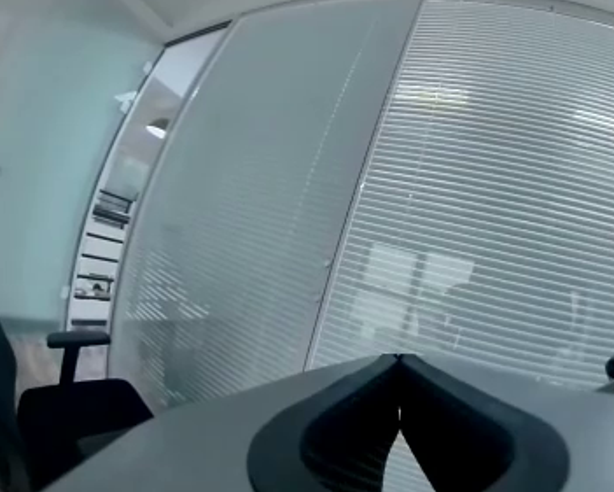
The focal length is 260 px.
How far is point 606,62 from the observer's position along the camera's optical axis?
15.09 inches

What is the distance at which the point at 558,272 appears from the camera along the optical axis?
0.445m

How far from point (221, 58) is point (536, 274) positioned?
172.5 centimetres

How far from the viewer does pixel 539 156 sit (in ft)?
1.641

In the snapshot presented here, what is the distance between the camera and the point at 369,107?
79.0 cm

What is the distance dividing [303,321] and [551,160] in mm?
844

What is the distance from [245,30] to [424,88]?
1.165 metres

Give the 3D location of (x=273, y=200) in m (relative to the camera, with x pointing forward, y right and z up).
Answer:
(0.906, -0.114, 0.151)

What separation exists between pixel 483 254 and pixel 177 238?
1132mm

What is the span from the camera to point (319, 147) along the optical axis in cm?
85.5

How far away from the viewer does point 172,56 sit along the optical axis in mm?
1879

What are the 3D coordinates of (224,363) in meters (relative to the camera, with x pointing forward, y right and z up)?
(0.906, -0.294, -0.396)

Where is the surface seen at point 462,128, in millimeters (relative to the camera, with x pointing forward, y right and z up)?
(624, 432, 345)

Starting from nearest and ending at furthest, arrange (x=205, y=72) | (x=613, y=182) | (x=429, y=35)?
(x=613, y=182), (x=429, y=35), (x=205, y=72)

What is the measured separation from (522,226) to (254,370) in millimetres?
892

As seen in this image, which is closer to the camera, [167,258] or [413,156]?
[413,156]

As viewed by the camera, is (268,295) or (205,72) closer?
(268,295)

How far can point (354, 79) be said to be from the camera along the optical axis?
84.4 centimetres

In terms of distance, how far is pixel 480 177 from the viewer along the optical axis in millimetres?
581

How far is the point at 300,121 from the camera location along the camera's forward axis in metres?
0.921

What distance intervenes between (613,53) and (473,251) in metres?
0.932

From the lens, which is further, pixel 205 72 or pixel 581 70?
pixel 205 72

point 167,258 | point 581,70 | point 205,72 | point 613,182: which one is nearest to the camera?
point 613,182
